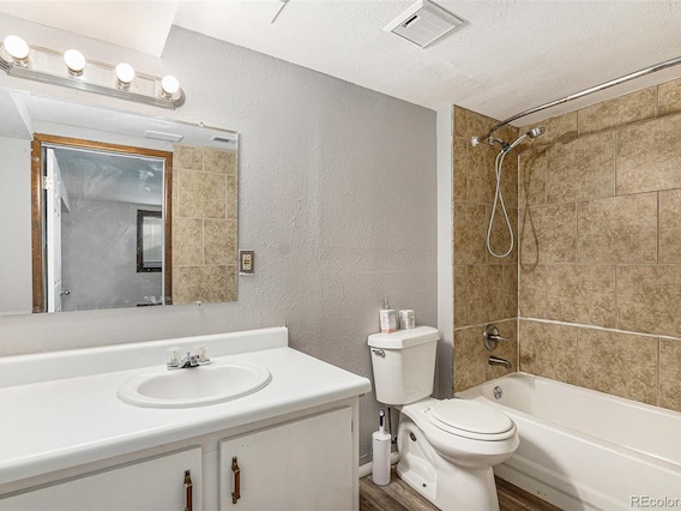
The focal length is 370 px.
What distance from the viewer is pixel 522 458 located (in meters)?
2.06

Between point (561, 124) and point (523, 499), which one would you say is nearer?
point (523, 499)

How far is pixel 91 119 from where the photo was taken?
1338mm

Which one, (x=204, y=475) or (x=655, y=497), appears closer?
(x=204, y=475)

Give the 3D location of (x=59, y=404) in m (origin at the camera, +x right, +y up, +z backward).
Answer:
(-0.81, -0.43, -1.03)

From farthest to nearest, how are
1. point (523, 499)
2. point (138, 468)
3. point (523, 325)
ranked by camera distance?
point (523, 325) → point (523, 499) → point (138, 468)

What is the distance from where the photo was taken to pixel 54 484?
0.80 metres

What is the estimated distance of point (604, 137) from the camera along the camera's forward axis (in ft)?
7.79

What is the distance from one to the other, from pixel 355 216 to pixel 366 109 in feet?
2.02

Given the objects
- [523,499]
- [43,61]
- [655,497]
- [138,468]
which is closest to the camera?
[138,468]

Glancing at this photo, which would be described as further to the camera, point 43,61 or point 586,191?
point 586,191

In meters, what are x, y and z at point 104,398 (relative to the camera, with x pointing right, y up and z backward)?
(-0.71, -0.43, -1.08)

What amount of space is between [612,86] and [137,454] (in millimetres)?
2612

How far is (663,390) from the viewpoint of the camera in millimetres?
2141

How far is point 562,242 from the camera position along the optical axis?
102 inches

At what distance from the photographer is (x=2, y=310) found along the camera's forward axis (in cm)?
119

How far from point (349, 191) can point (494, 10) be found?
99 cm

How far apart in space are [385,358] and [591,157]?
1.84 metres

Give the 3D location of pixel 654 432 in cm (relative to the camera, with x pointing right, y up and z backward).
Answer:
(171, -97, -211)

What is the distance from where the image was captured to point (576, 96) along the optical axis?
2001 millimetres

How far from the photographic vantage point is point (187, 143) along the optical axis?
1.54 m

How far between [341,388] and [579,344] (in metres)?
2.02

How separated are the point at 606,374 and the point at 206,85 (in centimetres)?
278
